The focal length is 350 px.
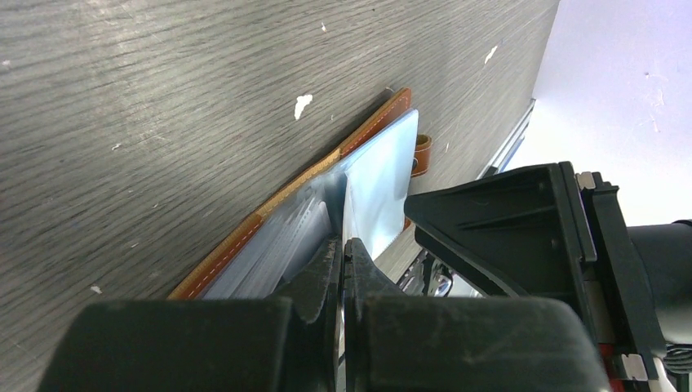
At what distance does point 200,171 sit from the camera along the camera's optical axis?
0.10m

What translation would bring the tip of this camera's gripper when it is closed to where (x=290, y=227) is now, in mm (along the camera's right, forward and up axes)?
(-19, -13, 7)

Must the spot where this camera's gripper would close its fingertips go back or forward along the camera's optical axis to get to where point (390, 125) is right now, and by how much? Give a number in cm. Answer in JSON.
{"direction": "forward", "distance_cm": 2.3}

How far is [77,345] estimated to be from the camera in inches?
1.22

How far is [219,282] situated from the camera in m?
0.12

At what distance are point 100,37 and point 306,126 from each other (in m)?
0.07

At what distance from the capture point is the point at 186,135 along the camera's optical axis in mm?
93

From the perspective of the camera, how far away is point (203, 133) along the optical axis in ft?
0.32

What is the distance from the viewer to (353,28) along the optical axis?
13.5 cm

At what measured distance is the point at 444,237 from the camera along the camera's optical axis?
18.5 centimetres

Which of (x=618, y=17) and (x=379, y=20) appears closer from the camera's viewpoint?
(x=379, y=20)

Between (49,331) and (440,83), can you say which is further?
(440,83)

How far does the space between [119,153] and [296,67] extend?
0.200 ft

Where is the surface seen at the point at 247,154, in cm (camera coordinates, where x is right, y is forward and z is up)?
(-3.2, 11.3, 1.4)

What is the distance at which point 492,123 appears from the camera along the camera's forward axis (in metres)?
0.39

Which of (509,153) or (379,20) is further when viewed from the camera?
(509,153)

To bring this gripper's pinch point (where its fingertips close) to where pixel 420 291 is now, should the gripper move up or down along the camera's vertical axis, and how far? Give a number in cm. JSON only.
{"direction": "down", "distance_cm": 8.0}

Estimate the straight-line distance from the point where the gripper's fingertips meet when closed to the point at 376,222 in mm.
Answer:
53

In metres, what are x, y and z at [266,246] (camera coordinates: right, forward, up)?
(-0.029, 0.129, -0.017)

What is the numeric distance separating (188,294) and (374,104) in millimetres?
114

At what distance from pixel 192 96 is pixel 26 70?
33mm

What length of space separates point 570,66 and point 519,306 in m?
0.62

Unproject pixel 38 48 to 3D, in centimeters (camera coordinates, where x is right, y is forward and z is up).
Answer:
(-5.6, 6.3, 2.7)

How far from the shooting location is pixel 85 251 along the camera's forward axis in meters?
0.08

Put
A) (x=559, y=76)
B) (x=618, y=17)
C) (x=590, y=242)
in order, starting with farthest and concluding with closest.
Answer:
(x=559, y=76), (x=618, y=17), (x=590, y=242)

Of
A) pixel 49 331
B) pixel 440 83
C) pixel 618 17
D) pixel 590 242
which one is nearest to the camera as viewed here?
pixel 49 331

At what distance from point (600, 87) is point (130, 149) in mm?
635
